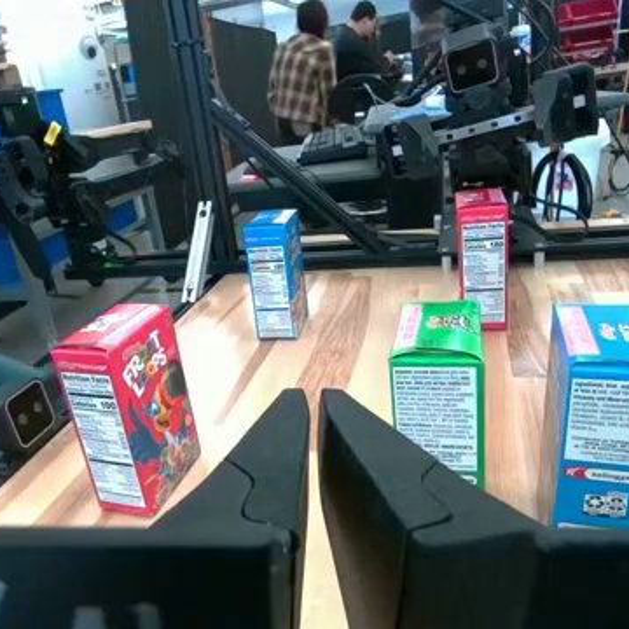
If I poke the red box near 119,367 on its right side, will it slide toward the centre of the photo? no
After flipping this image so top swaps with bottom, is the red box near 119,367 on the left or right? left
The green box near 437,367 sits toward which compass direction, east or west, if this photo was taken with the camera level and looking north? east
